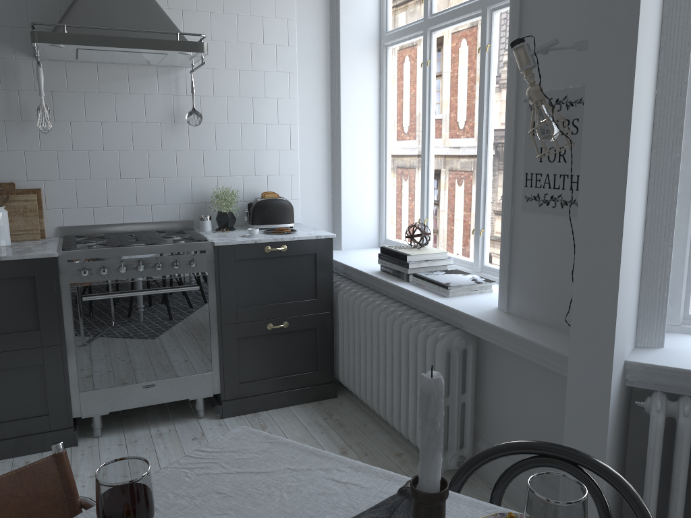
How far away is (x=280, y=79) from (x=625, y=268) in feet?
8.97

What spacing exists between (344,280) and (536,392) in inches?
63.1

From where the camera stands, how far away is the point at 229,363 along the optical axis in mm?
3436

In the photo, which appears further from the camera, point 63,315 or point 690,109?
point 63,315

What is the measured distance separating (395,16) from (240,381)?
253 centimetres

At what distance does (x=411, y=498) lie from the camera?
1.11 meters

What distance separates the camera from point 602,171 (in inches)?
68.9

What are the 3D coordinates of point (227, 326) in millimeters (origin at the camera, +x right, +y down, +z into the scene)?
(-668, 381, 3394)

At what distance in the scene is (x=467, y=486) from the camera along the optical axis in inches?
108

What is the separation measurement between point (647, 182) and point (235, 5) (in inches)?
109

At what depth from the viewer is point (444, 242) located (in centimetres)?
362

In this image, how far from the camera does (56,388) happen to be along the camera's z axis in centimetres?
307

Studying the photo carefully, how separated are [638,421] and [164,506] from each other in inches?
68.0

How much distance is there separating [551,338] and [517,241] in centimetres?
46

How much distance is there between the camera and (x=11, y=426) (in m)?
3.02

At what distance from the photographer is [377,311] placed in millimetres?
3200

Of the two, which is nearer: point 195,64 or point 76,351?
point 76,351

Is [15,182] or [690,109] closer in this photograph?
[690,109]

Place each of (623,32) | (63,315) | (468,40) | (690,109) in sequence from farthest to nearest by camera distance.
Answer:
1. (468,40)
2. (63,315)
3. (690,109)
4. (623,32)

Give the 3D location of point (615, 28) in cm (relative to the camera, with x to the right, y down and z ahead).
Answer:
(76, -65, 168)

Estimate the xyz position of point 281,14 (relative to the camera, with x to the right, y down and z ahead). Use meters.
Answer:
(-0.41, -1.58, 3.85)

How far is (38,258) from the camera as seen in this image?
2.95 metres

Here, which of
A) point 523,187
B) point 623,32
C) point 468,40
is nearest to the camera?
point 623,32
